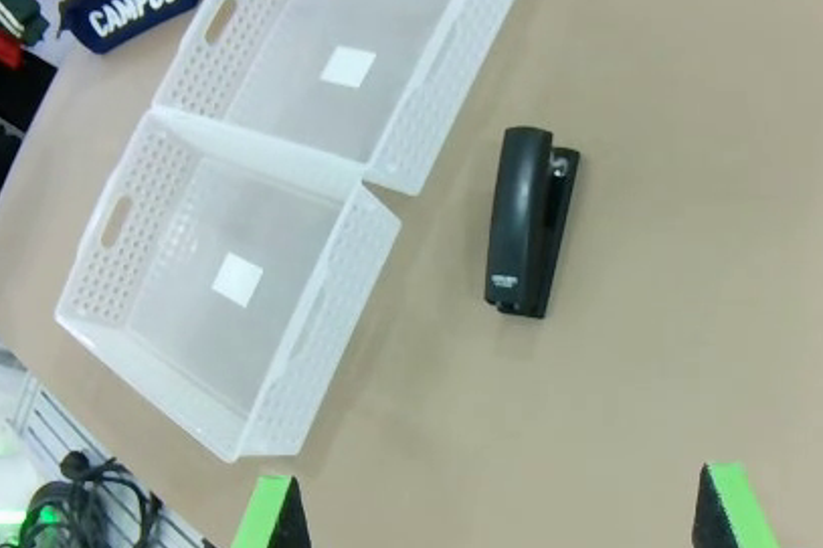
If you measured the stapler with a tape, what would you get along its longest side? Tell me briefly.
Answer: I'd put the stapler at 11.7 cm.
